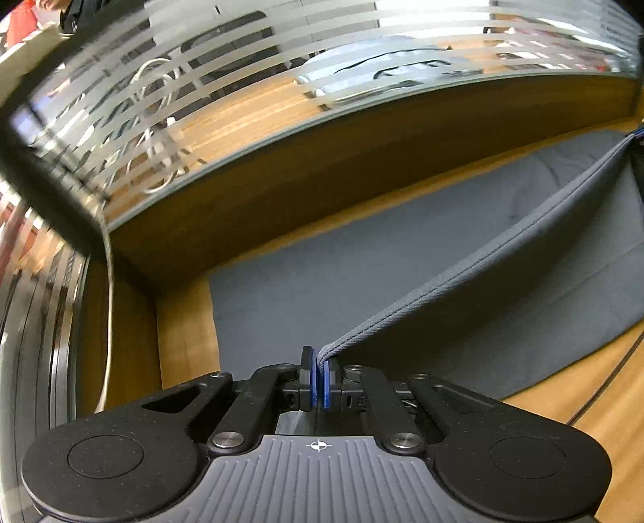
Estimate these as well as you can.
From the viewpoint of this shot, is the spot at pixel [244, 357] under 200 mm away? (Y/N)
=> N
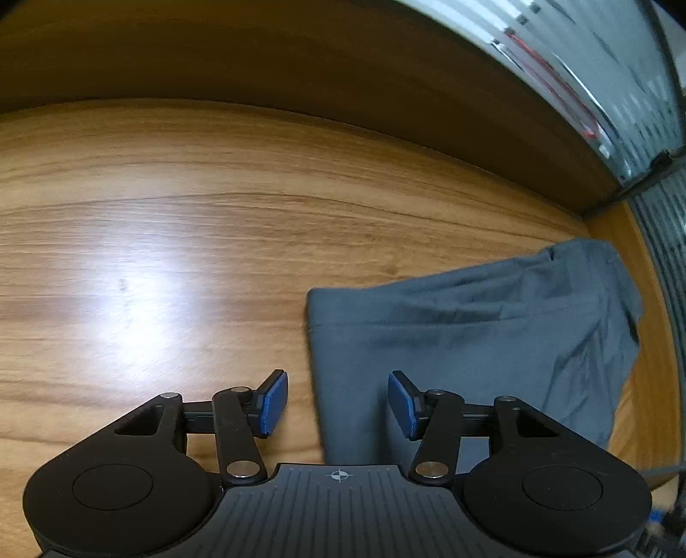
From the viewpoint of this shot, is the spot at pixel [460, 213] under 800 mm away? (Y/N)
=> Y
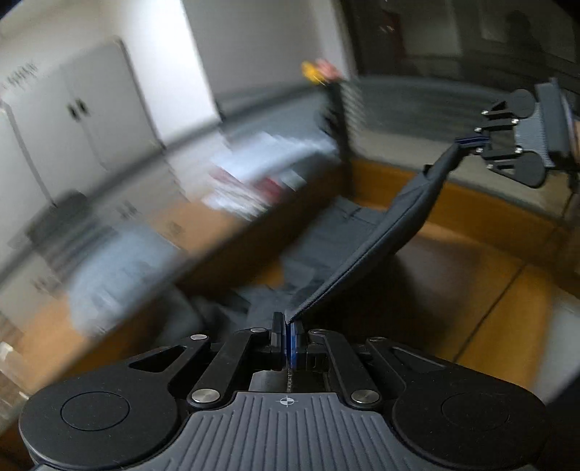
From the viewpoint of this shot, is the spot at pixel [275, 202] under 1100 mm away? (Y/N)
=> Y
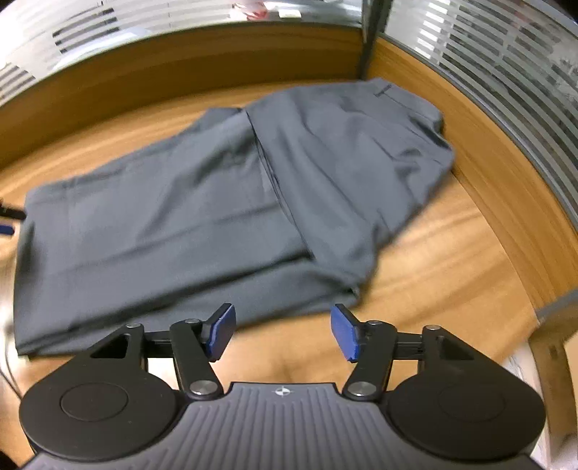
From the viewpoint of this shot, is the raised wooden ledge at [180, 62] under 600 mm away? (Y/N)
=> Y
